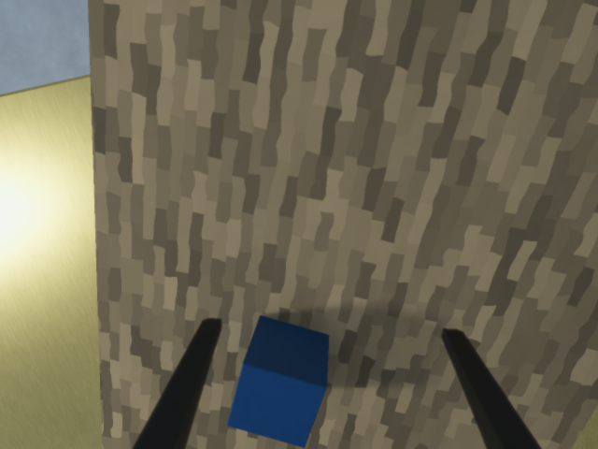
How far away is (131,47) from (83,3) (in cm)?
110.8

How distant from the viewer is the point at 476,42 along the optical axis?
0.689ft

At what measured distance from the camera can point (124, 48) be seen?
23.0cm

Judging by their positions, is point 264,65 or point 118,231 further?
point 118,231

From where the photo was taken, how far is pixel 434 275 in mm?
260

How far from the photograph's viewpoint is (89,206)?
26.9 centimetres

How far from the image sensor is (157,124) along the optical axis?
0.24 metres

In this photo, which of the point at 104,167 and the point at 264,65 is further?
the point at 104,167

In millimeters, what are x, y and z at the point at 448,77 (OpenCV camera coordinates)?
(88, -87, 217)

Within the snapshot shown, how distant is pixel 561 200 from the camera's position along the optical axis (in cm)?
23.4

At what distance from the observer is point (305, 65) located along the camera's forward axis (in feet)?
0.73

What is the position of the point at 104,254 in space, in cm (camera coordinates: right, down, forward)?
(-14.8, 2.3, 28.1)

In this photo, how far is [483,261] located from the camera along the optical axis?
0.25 metres

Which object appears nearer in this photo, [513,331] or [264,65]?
[264,65]

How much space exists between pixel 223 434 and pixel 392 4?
35.6 centimetres

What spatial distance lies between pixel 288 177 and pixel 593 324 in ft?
0.78

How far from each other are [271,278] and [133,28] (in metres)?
0.18
